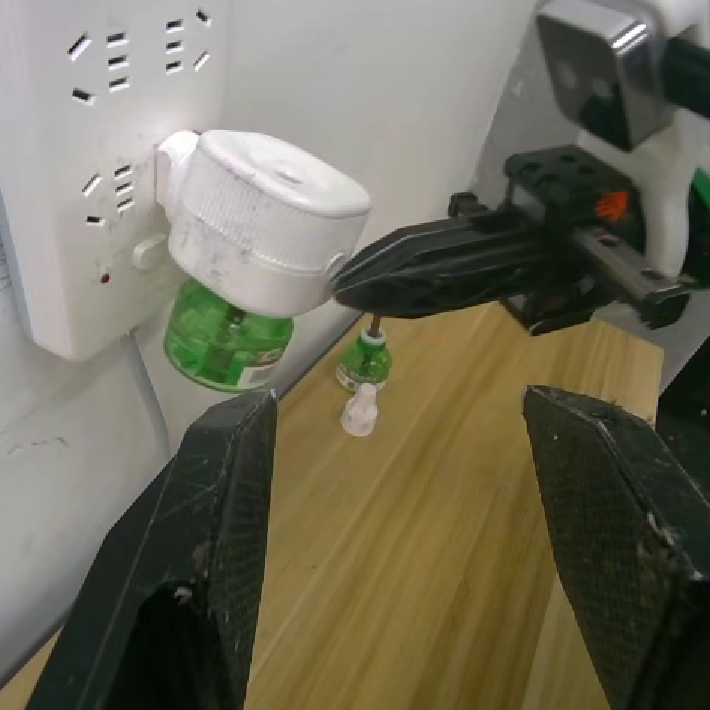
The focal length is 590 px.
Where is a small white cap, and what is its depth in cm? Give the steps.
Location: (357, 411)
Edge pixels: (352, 435), (372, 385)
Size in the image = √((372 − 352)² + (435 − 385)²) = 54 px
Physical size ≈ 4.2 cm
Depth = focal length × physical size / size in the image = 590 × 4.2 / 54 = 45.9 cm
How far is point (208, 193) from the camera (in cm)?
17.0
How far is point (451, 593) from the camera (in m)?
0.363
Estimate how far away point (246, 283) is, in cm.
17.7
